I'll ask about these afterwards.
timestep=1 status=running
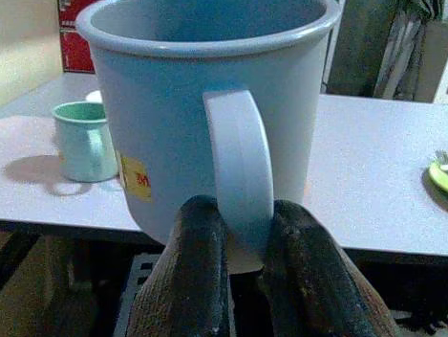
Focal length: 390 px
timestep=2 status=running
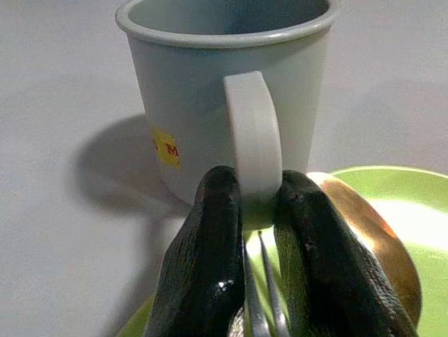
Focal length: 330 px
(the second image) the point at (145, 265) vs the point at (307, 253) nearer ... the point at (307, 253)
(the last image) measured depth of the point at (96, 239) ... 13.8 cm
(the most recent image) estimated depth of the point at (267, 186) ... 8.5 cm
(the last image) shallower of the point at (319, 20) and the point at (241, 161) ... the point at (241, 161)
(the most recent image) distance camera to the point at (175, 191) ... 15.8 cm
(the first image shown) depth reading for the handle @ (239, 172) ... 8.4 cm
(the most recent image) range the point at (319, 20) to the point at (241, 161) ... 6.3 cm
